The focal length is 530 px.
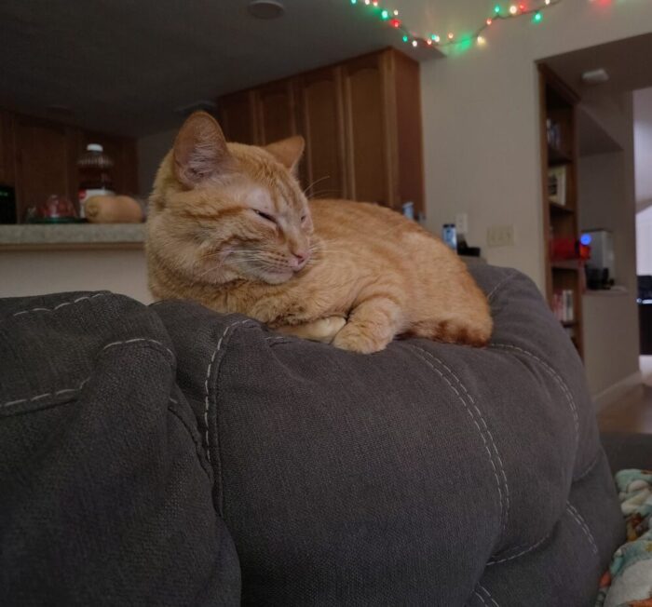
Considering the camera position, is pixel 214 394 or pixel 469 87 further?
pixel 469 87

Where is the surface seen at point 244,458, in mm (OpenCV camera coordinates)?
(-76, 145, 495)

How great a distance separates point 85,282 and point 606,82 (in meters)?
3.53

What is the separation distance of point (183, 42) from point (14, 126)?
1921 mm

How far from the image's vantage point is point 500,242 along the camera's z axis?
3232 millimetres

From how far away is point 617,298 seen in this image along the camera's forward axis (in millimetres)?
4730

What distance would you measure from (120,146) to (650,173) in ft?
24.8

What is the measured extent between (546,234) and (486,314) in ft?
7.60

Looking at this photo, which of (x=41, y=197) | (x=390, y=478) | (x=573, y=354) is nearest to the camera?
(x=390, y=478)

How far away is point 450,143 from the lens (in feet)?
11.1

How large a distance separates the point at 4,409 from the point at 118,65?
365cm

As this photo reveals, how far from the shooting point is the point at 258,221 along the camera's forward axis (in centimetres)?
92

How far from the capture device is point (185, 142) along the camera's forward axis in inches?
33.9

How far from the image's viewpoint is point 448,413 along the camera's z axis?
656 mm

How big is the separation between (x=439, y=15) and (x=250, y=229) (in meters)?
2.78

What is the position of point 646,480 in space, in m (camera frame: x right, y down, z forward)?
(0.70, 0.39, 1.16)

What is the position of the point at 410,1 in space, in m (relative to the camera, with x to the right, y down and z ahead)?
(0.47, -1.67, 2.92)

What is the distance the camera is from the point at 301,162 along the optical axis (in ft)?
12.2

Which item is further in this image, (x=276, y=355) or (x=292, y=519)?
(x=276, y=355)

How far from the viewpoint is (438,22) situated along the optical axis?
123 inches

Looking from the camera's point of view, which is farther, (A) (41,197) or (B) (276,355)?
(A) (41,197)

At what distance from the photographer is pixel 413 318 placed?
108 centimetres

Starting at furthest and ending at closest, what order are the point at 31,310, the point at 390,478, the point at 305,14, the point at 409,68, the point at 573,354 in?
the point at 409,68 > the point at 305,14 > the point at 573,354 > the point at 390,478 > the point at 31,310
